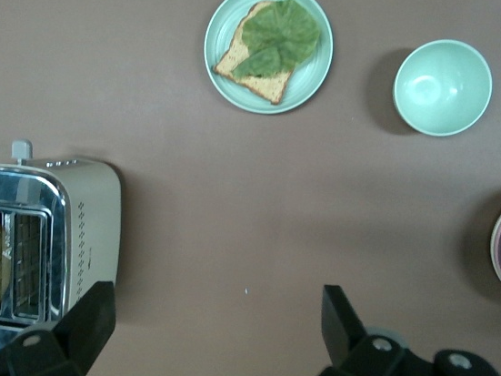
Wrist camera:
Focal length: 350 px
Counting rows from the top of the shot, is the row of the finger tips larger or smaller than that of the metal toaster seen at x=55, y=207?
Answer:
The row number is larger for the finger tips.
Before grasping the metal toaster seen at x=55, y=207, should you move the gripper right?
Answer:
no
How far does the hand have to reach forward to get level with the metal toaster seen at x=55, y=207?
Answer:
The axial distance from the jaws to the metal toaster seen at x=55, y=207 is 274 millimeters.
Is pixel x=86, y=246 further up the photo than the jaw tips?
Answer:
Yes.
